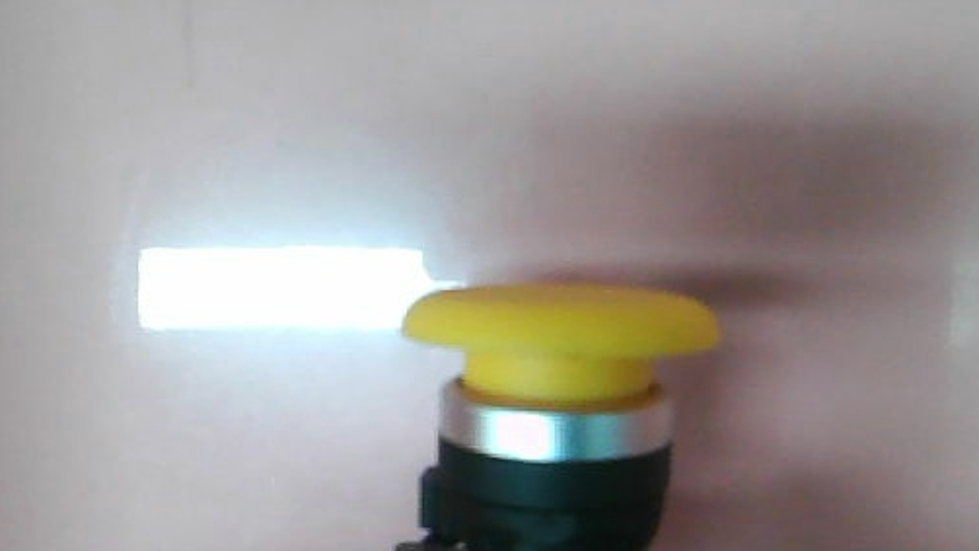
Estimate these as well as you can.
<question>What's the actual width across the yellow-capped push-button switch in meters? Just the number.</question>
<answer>0.014</answer>
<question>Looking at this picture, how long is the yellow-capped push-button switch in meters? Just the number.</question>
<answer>0.030</answer>
